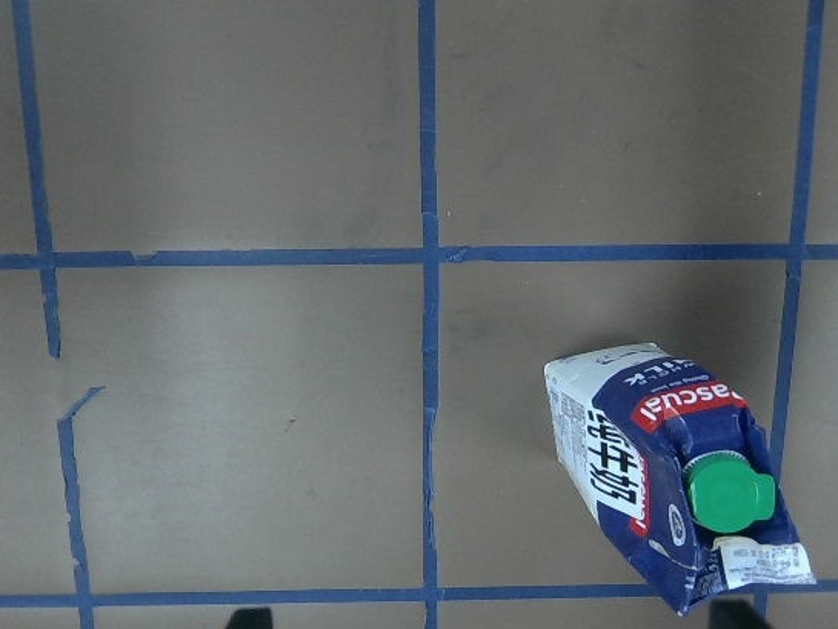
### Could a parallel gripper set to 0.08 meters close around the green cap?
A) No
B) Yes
B

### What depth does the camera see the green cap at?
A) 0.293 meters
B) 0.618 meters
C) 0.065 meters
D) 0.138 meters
A

